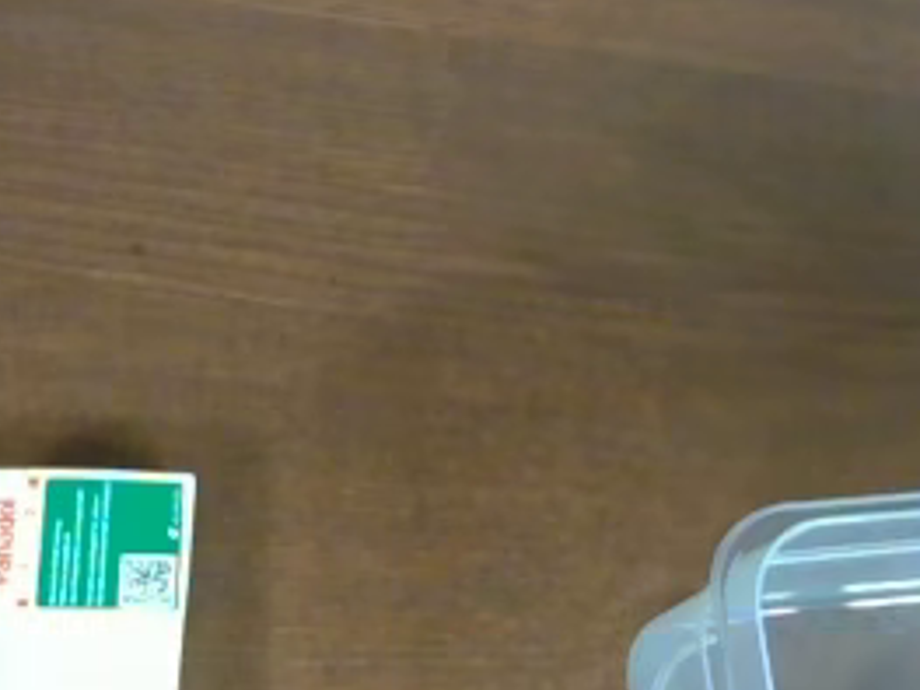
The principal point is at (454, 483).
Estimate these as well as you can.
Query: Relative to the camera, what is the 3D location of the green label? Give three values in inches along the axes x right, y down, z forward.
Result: -3.3, 0.3, 11.1
